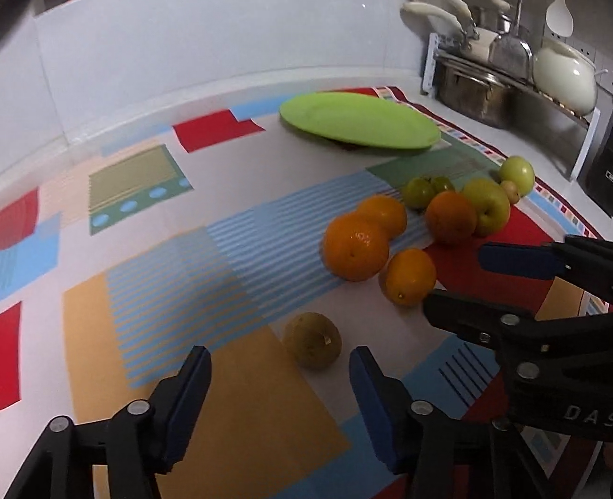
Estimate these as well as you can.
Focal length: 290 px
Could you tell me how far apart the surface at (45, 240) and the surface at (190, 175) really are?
I get 17.0 cm.
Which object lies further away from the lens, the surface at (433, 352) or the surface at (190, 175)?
The surface at (190, 175), it's more distant.
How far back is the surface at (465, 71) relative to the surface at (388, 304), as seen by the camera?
27.9 cm farther.
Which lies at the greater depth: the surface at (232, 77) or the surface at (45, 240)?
The surface at (232, 77) is the farther one.
